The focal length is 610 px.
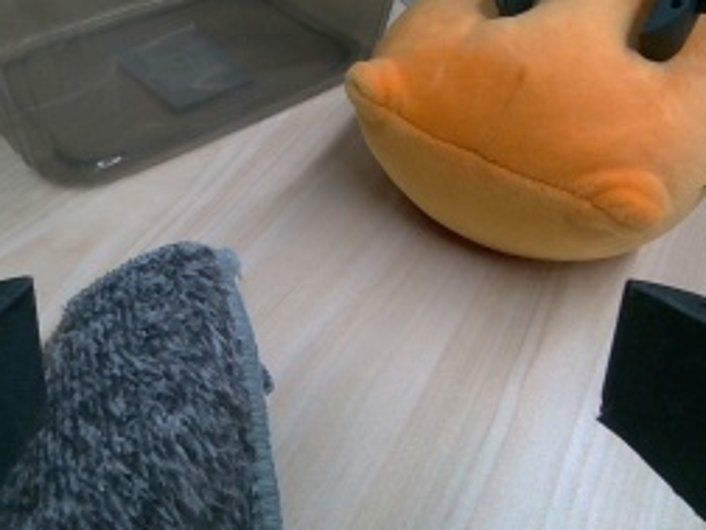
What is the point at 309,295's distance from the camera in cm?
22.2

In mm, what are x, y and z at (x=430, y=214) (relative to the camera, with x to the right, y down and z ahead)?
(29, -20, 244)

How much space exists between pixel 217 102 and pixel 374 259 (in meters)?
0.099

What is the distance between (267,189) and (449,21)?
9.8 centimetres

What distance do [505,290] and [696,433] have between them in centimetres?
16.0

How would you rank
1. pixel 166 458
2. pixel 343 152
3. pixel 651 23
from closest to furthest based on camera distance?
pixel 166 458, pixel 651 23, pixel 343 152

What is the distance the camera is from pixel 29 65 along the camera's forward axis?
0.198 metres

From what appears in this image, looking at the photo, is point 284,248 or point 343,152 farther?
point 343,152

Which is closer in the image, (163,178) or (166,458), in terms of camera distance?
(166,458)

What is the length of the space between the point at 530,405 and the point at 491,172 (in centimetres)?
7.7

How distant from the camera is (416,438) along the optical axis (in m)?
0.191

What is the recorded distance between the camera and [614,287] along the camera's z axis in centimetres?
24.7

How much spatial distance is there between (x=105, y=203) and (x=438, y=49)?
0.141 m

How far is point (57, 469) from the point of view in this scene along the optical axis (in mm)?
114

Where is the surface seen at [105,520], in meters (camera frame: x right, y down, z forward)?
(-0.047, 0.048, 0.110)

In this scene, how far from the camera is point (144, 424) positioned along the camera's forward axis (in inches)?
4.75

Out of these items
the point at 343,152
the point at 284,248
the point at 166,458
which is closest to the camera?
the point at 166,458

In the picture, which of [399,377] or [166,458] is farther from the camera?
[399,377]

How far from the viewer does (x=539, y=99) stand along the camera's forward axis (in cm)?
19.3

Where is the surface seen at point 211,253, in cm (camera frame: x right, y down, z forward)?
(-3.6, -0.3, 15.2)

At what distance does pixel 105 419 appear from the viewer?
0.394 feet

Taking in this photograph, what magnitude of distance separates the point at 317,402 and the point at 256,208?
0.091 metres

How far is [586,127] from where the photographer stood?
192mm
